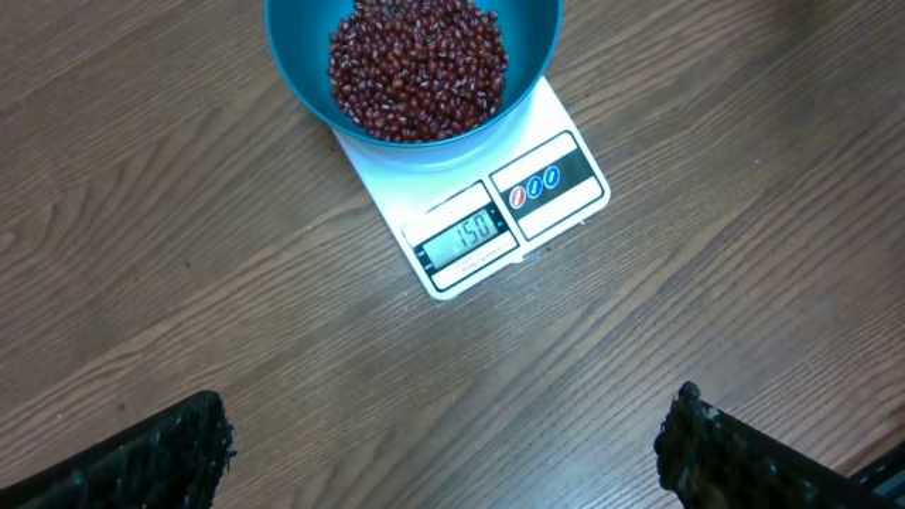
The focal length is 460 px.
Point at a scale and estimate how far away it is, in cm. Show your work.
Pixel: (478, 197)
Edge pixels: (386, 220), (570, 117)
Span in pixels = √((570 - 386)² + (220 - 117)²) = 211 px
Real span ≈ 15.3 cm
Depth = focal length × real span / span in pixels = 460 × 15.3 / 211 = 33.4 cm
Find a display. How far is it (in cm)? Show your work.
Pixel: (475, 231)
Edge pixels: (430, 257), (491, 221)
Span in pixels = √((491 - 430)² + (257 - 221)²) = 71 px
Real span ≈ 5.1 cm
Depth = focal length × real span / span in pixels = 460 × 5.1 / 71 = 33.0 cm
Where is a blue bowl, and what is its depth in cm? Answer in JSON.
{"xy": [303, 20], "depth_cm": 28.8}
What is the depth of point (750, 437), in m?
0.074
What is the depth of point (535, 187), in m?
0.332
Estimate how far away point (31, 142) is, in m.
0.358
